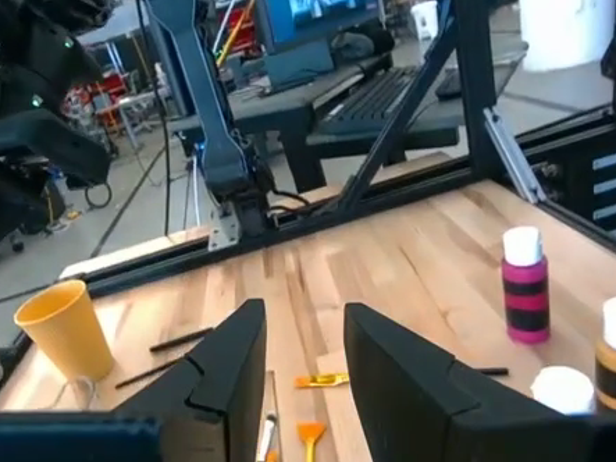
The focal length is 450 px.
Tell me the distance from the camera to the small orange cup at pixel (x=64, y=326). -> 18.6 inches
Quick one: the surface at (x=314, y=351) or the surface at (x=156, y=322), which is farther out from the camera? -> the surface at (x=156, y=322)
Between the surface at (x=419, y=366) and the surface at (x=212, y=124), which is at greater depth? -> the surface at (x=212, y=124)
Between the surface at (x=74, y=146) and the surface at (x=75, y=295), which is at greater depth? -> the surface at (x=75, y=295)
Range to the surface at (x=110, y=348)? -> 22.5 inches
